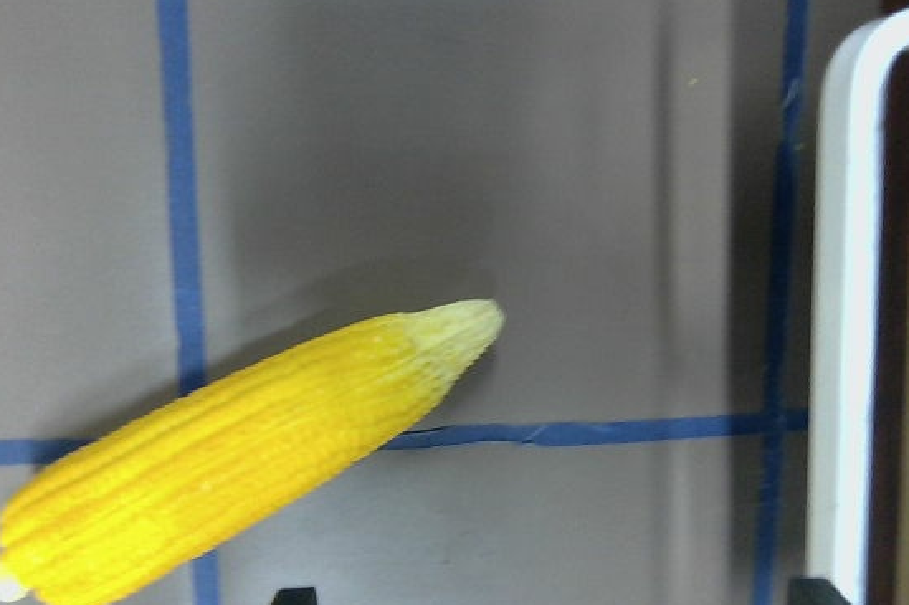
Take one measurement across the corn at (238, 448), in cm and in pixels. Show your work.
Actual size ≈ 4.9 cm
Opposite edges: (205, 388), (274, 512)
Size in the image = √((274 − 205)² + (512 − 388)²) = 142 px
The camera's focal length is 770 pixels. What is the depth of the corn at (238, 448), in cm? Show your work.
Depth = focal length × actual size ÷ size in the image = 770 × 4.9 ÷ 142 = 26.6 cm
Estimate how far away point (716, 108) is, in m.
0.322
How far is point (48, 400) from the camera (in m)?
0.291
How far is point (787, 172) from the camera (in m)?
0.334
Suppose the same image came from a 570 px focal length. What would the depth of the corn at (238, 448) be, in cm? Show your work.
Depth = focal length × actual size ÷ size in the image = 570 × 4.9 ÷ 142 = 19.7 cm
